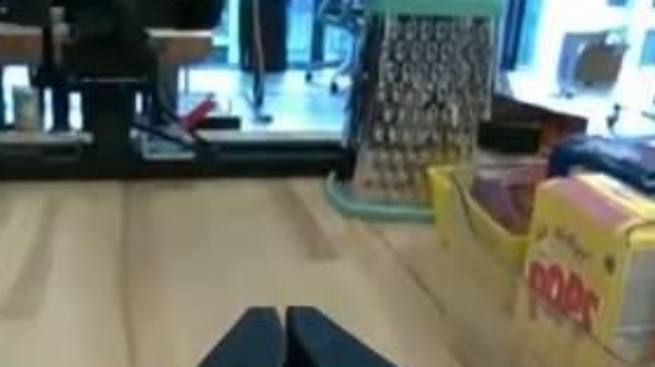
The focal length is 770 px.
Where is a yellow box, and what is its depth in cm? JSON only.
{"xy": [607, 244], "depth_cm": 32.6}
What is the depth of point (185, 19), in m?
0.578
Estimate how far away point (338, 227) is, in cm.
65.4
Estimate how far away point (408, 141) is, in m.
0.665
